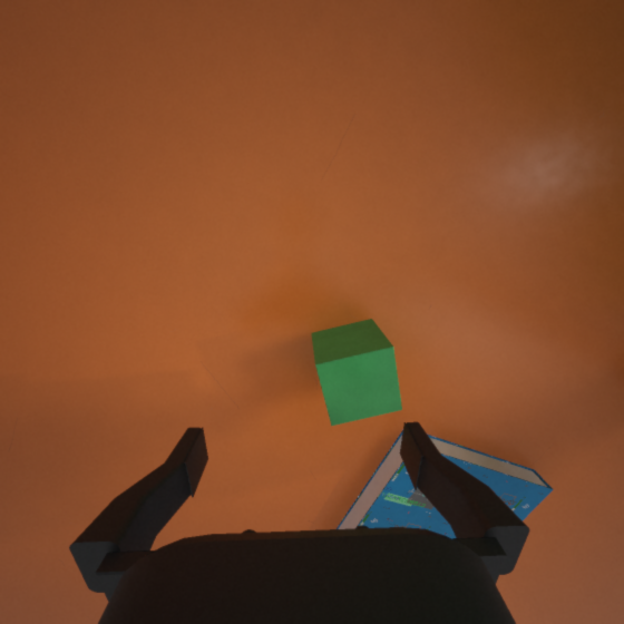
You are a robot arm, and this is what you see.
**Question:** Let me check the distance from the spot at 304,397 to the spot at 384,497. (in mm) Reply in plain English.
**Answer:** Roughly 125 mm in a straight line.

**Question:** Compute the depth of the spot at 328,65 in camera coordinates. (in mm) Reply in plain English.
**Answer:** I'd estimate 150 mm.

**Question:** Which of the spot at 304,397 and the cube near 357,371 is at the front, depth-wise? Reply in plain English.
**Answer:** That would be the cube near 357,371.

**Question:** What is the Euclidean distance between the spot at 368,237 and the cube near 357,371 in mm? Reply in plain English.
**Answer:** That's roughly 93 mm.

